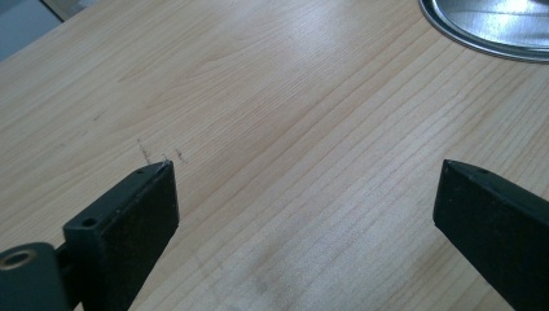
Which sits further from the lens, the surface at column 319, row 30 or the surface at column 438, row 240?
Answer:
the surface at column 319, row 30
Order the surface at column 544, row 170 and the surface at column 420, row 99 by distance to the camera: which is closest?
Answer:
the surface at column 544, row 170
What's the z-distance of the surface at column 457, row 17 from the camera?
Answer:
0.183 meters
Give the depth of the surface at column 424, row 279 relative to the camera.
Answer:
0.119 meters
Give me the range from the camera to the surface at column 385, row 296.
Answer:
0.120 meters
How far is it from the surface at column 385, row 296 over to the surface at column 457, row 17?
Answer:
0.179 meters
